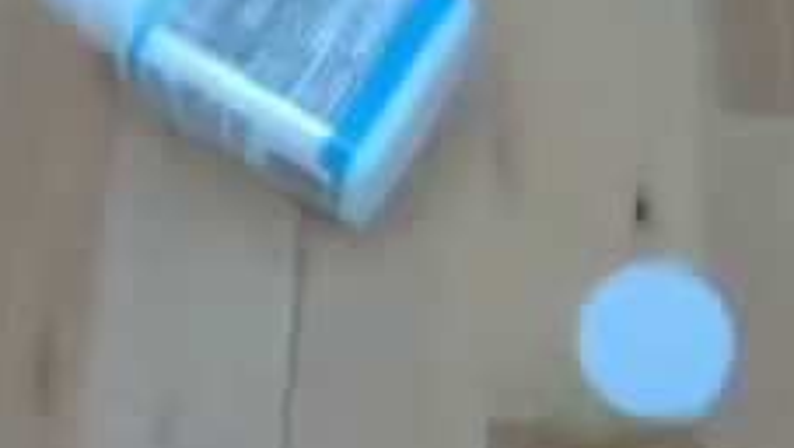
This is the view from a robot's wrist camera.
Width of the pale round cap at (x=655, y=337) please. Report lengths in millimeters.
That'd be about 26 mm.
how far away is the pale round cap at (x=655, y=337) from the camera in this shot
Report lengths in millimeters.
The depth is 188 mm.
